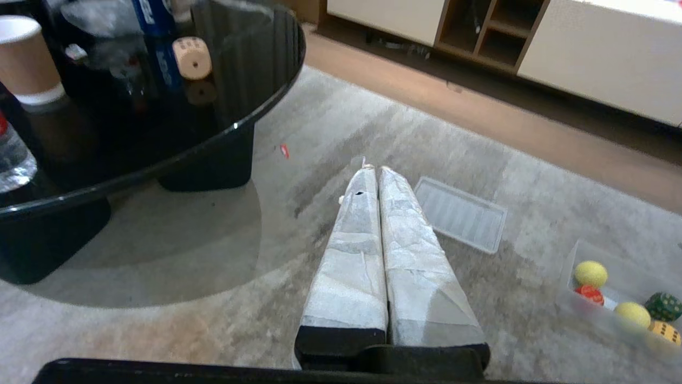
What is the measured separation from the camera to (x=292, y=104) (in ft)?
4.498

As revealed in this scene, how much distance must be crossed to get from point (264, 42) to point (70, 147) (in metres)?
0.415

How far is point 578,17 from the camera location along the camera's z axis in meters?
1.250

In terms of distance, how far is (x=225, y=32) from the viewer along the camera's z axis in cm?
74.6

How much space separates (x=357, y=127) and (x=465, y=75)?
28.87 inches

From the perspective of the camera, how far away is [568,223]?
1.044 meters

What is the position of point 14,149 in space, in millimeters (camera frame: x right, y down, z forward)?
(-365, -48, 392)

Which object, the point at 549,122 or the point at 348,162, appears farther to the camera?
the point at 549,122

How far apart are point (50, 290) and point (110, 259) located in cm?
12.6

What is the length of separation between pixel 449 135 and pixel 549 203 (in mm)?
412

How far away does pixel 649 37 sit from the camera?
1.184m

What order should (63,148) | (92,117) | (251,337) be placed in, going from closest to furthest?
(63,148) < (92,117) < (251,337)

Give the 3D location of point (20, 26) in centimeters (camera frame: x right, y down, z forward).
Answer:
(-43.9, -22.6, 48.4)

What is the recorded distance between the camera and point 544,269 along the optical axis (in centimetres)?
91.8

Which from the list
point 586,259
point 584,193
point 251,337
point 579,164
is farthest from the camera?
point 579,164

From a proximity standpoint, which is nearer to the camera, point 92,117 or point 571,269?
point 92,117

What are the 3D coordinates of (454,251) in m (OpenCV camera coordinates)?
(0.304, 0.159, 0.936)

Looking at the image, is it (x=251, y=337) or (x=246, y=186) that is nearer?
(x=251, y=337)

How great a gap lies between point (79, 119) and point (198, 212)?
482 millimetres

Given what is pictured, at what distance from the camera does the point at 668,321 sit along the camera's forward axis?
0.817 meters

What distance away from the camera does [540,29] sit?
4.377ft

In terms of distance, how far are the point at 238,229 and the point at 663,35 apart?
1499 millimetres

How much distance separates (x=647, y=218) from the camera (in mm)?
1089
